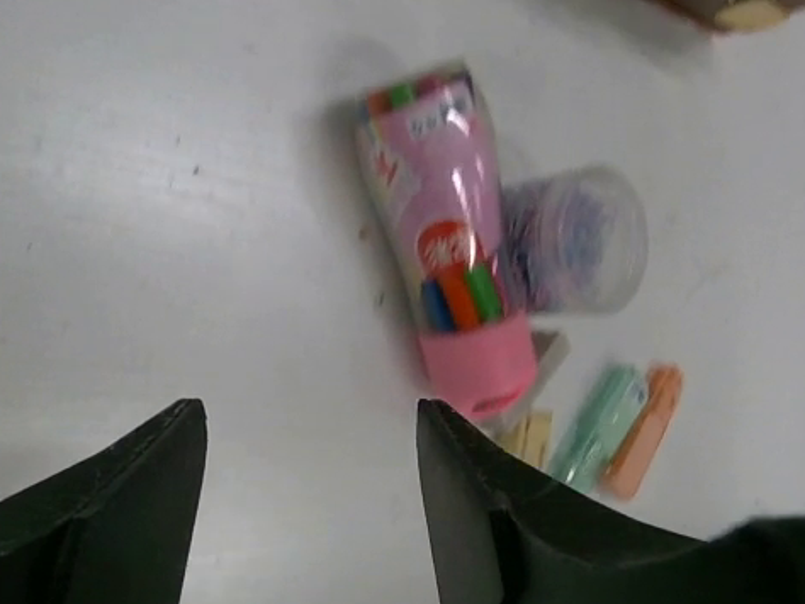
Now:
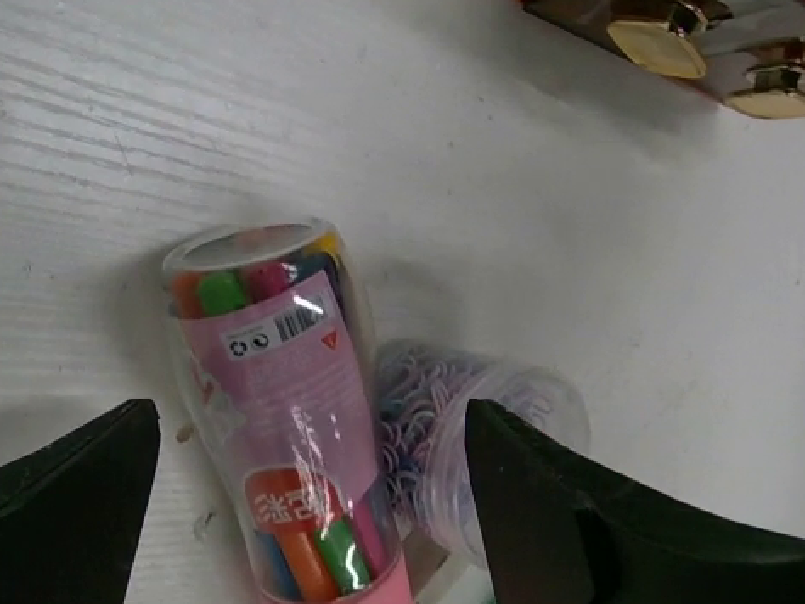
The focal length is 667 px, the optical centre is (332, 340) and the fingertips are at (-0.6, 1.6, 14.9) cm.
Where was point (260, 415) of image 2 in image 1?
[431, 178]
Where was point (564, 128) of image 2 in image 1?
[593, 42]
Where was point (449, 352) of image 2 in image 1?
[533, 179]
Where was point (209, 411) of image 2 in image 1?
[392, 189]
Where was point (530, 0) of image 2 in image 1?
out of view
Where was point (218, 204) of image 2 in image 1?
[381, 68]
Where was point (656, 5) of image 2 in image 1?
out of view
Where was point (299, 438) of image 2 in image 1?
[456, 196]
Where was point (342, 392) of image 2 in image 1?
[482, 167]
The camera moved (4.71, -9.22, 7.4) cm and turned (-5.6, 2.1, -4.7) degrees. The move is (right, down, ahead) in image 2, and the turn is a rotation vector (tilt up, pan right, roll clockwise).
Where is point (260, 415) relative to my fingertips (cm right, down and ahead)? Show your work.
Match in image 1: (431, 178)
Lens distortion: small
Without the rotation = (431, 178) rotated by (5.6, -2.1, 4.7) degrees = (425, 116)
Parallax in y = 116 - 415 = -299 px
Pixels from centre = 116 - 340 = -224 px
Depth = (focal length * move down - pixels from centre * move ahead) / parallax = (667 * (-9.22) - (-224) * 7.4) / (-299) = (-6149.74 - (-1657.6)) / (-299) = -4492.14 / (-299) = 15.0 cm
Right of the camera = (x - centre x) * depth / focal length = (260 - 332) * 15.0 / 667 = -1.6 cm
Down from the camera = (y - centre y) * depth / focal length = (415 - 340) * 15.0 / 667 = 1.7 cm
Offset = (right, down, depth) - fingertips = (-1.6, 1.7, 15.0) - (-0.6, 1.6, 14.9) = (-1.0, 0.1, 0.1) cm
Between the fingers? yes
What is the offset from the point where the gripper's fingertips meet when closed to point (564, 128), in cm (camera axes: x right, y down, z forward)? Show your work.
Match in image 1: (593, 42)
Lens distortion: small
Without the rotation = (593, 42) rotated by (5.6, -2.1, 4.7) degrees = (604, -12)
Parallax in y = -12 - 128 = -140 px
Pixels from centre = -12 - 340 = -352 px
Depth = (focal length * move down - pixels from centre * move ahead) / parallax = (667 * (-9.22) - (-352) * 7.4) / (-140) = (-6149.74 - (-2604.8)) / (-140) = -3544.94 / (-140) = 25.3 cm
Right of the camera = (x - centre x) * depth / focal length = (564 - 332) * 25.3 / 667 = 8.8 cm
Down from the camera = (y - centre y) * depth / focal length = (128 - 340) * 25.3 / 667 = -8.0 cm
Offset = (right, down, depth) - fingertips = (8.8, -8.0, 25.3) - (-0.6, 1.6, 14.9) = (9.4, -9.6, 10.4) cm
Between the fingers? no
